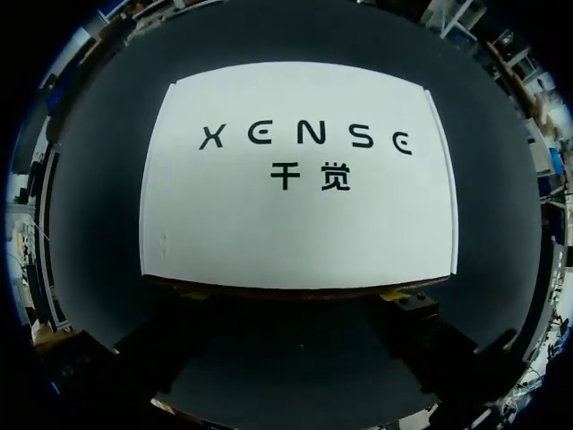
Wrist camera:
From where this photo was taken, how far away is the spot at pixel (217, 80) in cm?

12.0 cm

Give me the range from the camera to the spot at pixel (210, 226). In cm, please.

11.0 cm

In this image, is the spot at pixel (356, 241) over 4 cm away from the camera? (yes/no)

yes

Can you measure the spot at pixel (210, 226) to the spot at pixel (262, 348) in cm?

10.4 cm

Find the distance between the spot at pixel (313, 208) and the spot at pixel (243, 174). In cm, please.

4.8 cm

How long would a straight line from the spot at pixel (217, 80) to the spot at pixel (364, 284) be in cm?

19.8 cm

